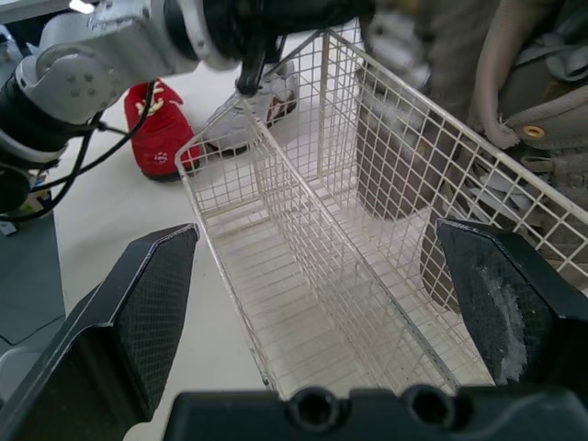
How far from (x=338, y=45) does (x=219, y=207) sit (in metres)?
0.21

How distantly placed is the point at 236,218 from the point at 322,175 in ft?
0.34

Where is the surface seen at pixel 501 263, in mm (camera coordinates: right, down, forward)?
(41, 9, 72)

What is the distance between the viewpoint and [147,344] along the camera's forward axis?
68mm

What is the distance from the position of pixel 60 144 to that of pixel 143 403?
279 millimetres

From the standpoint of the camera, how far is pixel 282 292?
0.33 m

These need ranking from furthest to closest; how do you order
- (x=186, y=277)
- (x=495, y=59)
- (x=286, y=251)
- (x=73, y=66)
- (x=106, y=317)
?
(x=286, y=251) → (x=73, y=66) → (x=495, y=59) → (x=186, y=277) → (x=106, y=317)

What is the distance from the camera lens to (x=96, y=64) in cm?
23.2

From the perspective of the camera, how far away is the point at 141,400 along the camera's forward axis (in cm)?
6.6

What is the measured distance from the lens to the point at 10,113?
0.25 metres

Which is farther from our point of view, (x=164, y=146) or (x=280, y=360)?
(x=164, y=146)

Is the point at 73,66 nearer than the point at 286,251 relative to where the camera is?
Yes

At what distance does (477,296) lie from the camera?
81 millimetres

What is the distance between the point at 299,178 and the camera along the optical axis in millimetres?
209

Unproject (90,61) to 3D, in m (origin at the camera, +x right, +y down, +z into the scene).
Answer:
(-0.133, -0.103, 0.230)

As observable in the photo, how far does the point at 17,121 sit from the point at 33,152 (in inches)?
1.02

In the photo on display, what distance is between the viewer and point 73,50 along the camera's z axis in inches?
8.86

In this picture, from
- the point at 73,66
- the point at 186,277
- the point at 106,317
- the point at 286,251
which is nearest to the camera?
the point at 106,317

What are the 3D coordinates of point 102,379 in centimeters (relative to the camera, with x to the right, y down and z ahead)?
(-3.3, 2.7, 6.1)

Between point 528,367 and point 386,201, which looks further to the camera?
point 386,201

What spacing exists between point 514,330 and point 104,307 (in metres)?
0.08

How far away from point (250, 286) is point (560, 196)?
0.26 m

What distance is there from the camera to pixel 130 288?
0.07m
